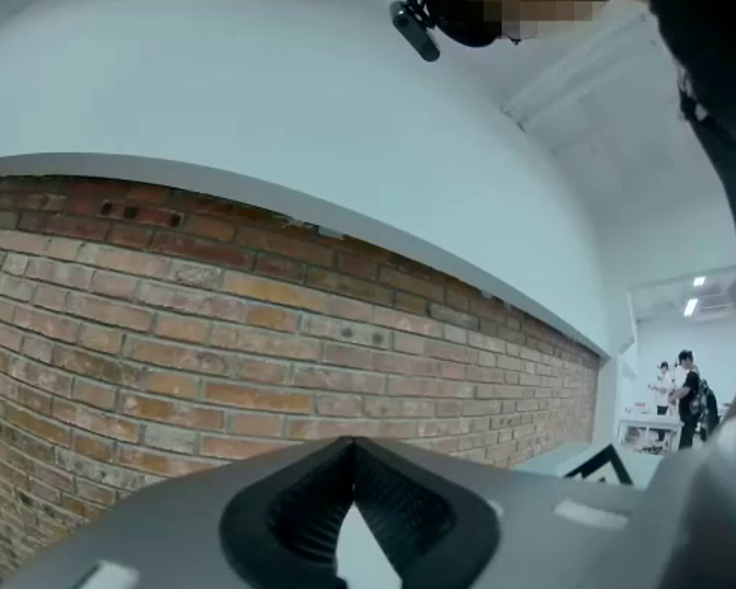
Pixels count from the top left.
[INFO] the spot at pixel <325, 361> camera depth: 0.47 metres.
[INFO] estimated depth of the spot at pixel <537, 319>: 0.95 metres.
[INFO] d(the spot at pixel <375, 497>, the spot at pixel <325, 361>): 0.41 metres.
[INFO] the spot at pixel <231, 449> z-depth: 0.34 metres.
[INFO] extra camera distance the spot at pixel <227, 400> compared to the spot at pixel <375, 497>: 0.29 metres.
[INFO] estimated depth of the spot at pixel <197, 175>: 0.34 metres.
